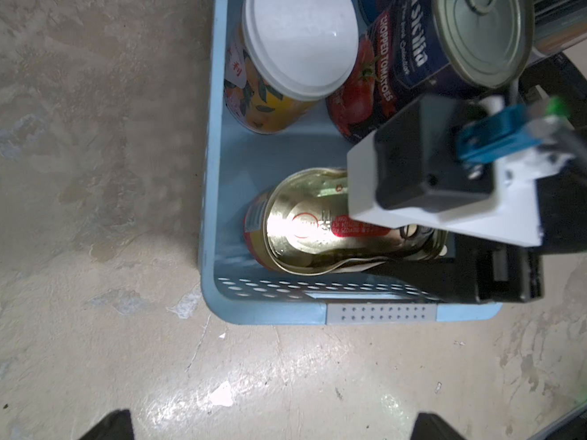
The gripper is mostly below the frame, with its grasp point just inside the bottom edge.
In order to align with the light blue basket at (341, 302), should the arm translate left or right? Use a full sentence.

Relative to the end effector, the light blue basket falls on the right.

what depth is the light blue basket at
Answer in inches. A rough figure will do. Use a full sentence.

Relative to the camera, the light blue basket sits at a depth of 6 inches.

